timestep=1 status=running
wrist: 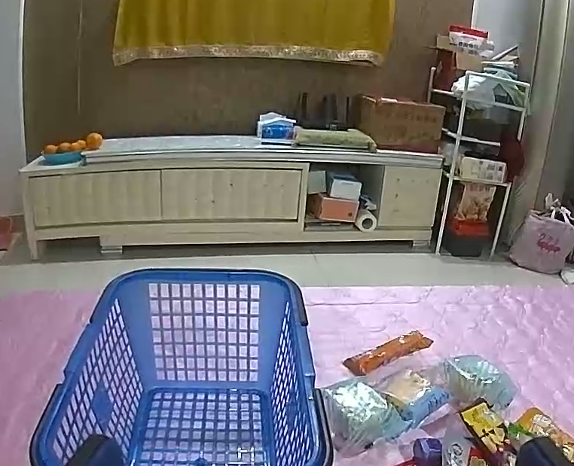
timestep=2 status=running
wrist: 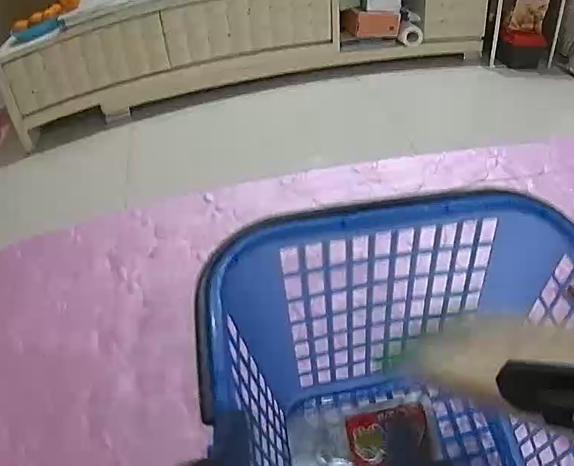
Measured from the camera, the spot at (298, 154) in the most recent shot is 124.0 centimeters away.
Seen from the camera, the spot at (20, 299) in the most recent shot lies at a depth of 36.6 centimeters.
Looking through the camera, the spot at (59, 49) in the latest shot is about 125.1 centimeters away.
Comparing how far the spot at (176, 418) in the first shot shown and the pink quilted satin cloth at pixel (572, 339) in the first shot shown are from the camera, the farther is the pink quilted satin cloth at pixel (572, 339) in the first shot shown.
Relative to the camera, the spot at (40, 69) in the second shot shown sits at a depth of 127.3 centimeters.
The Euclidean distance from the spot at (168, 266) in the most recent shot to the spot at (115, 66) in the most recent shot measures 122.4 centimeters.
